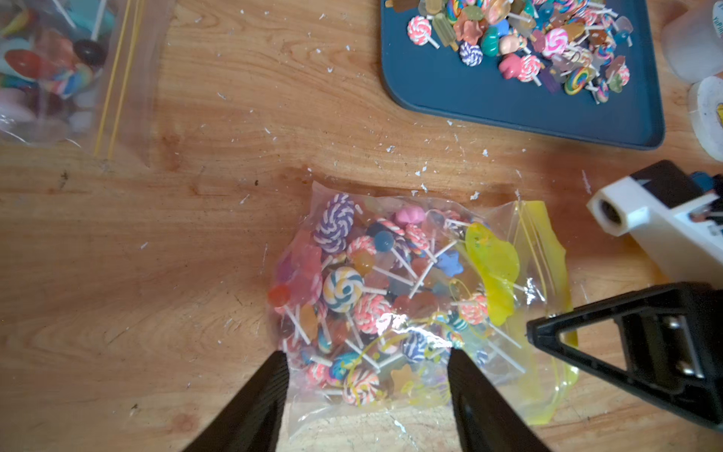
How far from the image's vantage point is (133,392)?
16.1 cm

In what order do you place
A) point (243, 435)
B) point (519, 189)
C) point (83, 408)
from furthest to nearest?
point (519, 189) → point (83, 408) → point (243, 435)

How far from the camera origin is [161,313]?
0.17 metres

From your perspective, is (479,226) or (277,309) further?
(479,226)

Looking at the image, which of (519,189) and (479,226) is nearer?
(479,226)

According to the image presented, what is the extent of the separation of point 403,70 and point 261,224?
17.9 centimetres

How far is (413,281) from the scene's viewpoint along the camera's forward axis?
173 mm

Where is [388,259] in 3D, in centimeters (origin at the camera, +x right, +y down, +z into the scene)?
(1.9, 2.1, 17.4)

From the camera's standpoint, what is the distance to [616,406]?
26.1 centimetres

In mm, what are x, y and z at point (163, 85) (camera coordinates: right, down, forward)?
(-141, -94, 180)

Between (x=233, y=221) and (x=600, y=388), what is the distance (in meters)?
0.38

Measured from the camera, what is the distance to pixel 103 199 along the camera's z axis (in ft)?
0.54

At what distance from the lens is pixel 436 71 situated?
239mm

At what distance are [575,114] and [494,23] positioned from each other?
138 millimetres

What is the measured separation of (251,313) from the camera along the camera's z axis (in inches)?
7.18

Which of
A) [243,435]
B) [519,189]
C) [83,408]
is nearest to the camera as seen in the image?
[243,435]

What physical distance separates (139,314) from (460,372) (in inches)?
7.58

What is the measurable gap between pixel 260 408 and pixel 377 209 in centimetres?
13.3

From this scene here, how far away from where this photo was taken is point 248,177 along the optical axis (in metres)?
0.19

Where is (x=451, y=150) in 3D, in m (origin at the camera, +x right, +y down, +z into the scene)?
(0.087, -0.068, 0.240)

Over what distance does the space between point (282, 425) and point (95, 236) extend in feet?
0.55

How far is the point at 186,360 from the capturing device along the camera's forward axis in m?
0.17
